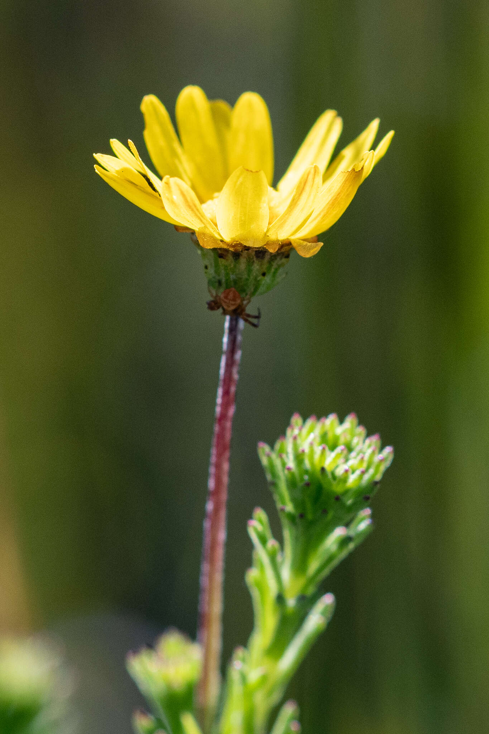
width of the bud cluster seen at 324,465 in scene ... 1.2 cm
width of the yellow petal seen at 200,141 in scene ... 0.4 cm
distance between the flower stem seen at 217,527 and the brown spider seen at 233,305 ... 2.1 cm
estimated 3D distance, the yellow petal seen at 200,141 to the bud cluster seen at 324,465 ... 3.8 cm
